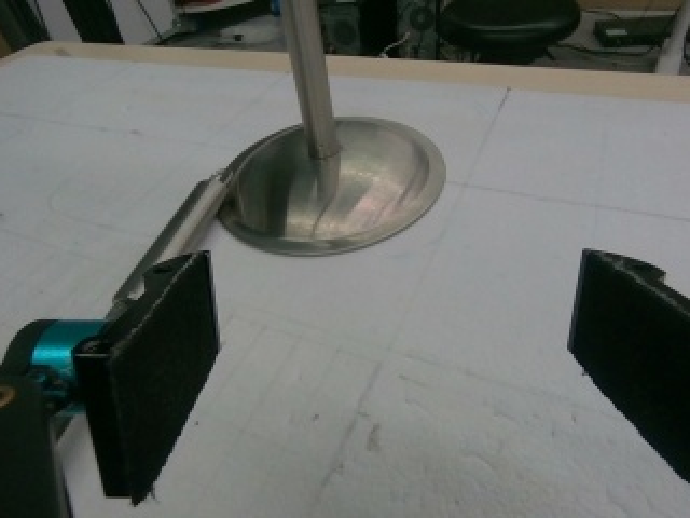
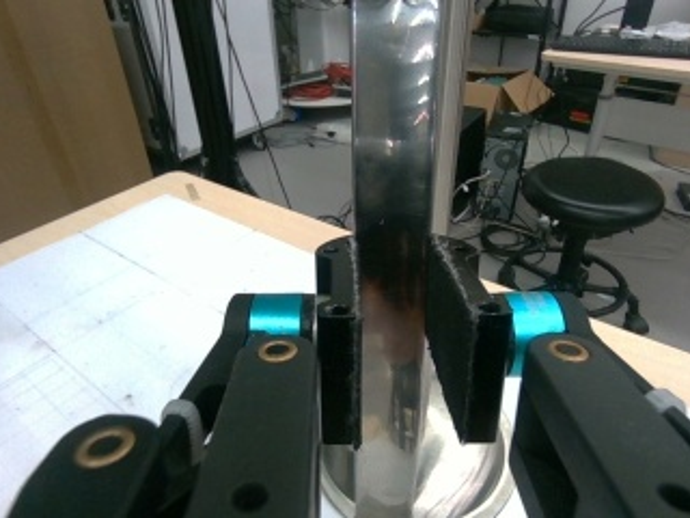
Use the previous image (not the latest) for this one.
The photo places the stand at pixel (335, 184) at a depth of 28.0 centimetres.
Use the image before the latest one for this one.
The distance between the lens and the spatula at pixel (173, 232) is 25.6 centimetres.
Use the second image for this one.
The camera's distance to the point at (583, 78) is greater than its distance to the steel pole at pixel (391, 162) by 226.6 centimetres.
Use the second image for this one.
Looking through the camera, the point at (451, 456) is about 31.6 centimetres away.
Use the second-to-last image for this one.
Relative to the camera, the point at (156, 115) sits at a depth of 40.5 centimetres.
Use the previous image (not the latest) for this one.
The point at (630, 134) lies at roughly 29.2 centimetres from the camera.
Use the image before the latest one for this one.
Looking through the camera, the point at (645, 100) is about 31.9 centimetres away.
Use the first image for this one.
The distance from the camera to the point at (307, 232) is 25.8 centimetres.
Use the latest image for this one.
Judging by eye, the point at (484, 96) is 220.0 centimetres from the camera.
